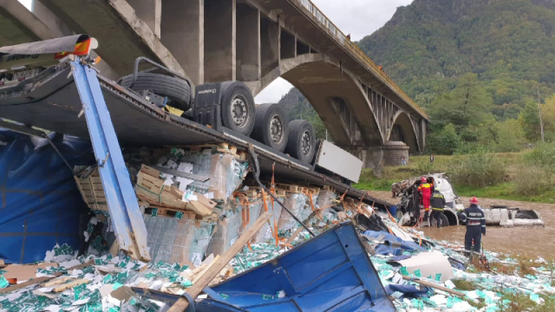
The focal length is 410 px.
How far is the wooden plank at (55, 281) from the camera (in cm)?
391.0
